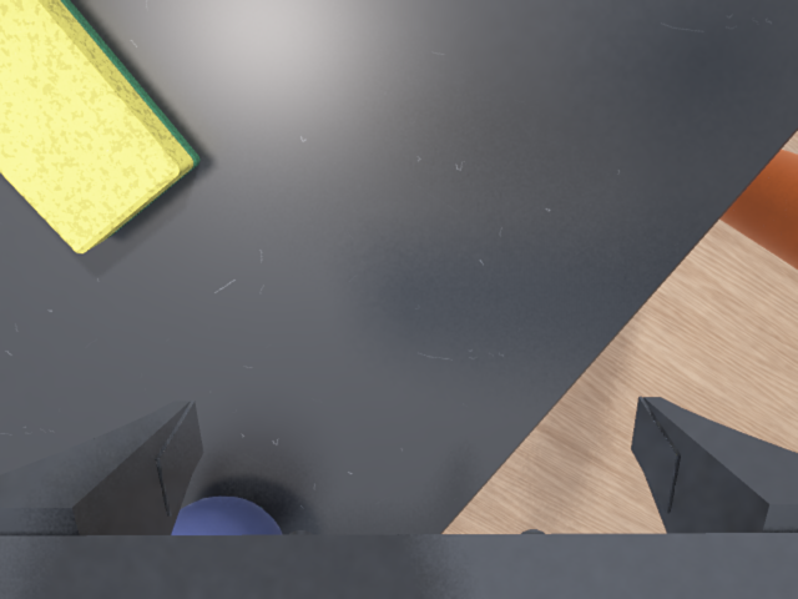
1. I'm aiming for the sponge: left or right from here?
Left.
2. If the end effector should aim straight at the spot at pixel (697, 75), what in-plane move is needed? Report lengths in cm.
Right 10.3 cm, then up 7.5 cm.
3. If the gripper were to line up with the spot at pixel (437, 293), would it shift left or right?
Right.
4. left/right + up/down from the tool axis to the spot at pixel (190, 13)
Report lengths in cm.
Left 8.3 cm, then up 9.6 cm.
